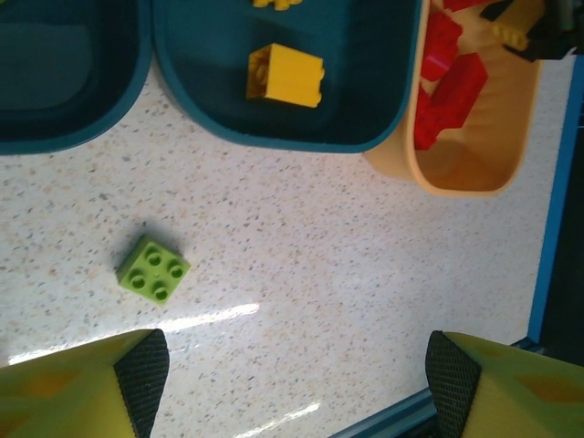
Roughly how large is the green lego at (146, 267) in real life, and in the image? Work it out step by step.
Actual size ≈ 3.4 cm
Edge pixels: (128, 255), (175, 288)
Size in pixels = √((175 - 128)² + (288 - 255)²) = 57 px
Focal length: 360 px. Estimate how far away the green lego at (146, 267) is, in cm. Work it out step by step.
Depth = focal length × actual size / size in pixels = 360 × 3.4 / 57 = 21.5 cm
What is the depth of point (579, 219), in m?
0.543
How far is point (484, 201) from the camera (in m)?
0.425
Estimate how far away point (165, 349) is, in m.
0.093
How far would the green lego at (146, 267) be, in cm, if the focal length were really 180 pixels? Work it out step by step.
Depth = focal length × actual size / size in pixels = 180 × 3.4 / 57 = 10.7 cm
